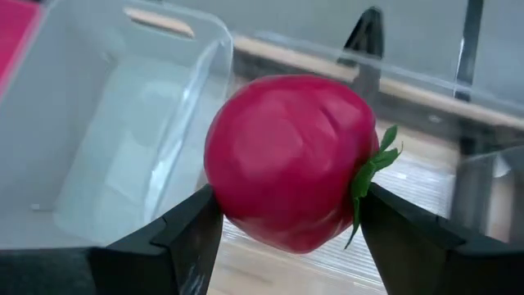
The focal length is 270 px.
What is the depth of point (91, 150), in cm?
24.4
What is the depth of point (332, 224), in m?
0.09
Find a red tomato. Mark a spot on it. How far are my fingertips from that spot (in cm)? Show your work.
Where the fingertips would meet: at (291, 194), depth ~ 10.9 cm
Red tomato: at (291, 142), depth ~ 7.8 cm
Forward = object depth - fingertip depth = 7.8 - 10.9 = -3.1 cm
Right of the fingertips ~ -0.3 cm
Down from the fingertips ~ -2.1 cm
Straight-line distance = sqrt(forward**2 + right**2 + down**2) = sqrt((-3.1)**2 + (-0.3)**2 + (-2.1)**2) = 3.8 cm
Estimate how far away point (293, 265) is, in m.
0.23
